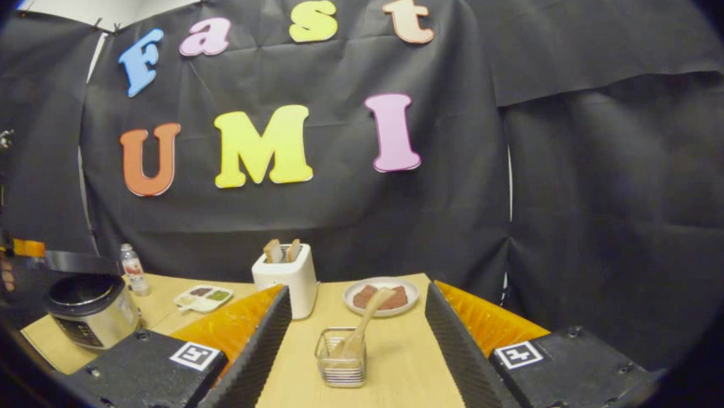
Comparing the surface at (309,306) and the surface at (355,356), the smaller distance from the camera belongs to the surface at (355,356).
The surface at (309,306) and the surface at (285,167) sit about 53.5 cm from each other.
From the camera's viewpoint, the closer of the surface at (370,164) and the surface at (194,345) is the surface at (194,345).
In this image, the depth of the surface at (285,167) is roughly 91.1 cm.
The vector from the surface at (194,345) to the surface at (355,356) has a length of 38.6 cm.
The photo places the surface at (170,49) at a depth of 76.2 cm.
The surface at (550,98) has a depth from the camera of 69.5 cm.
Measured point to point, the surface at (170,49) and the surface at (370,164) are 106.4 cm apart.
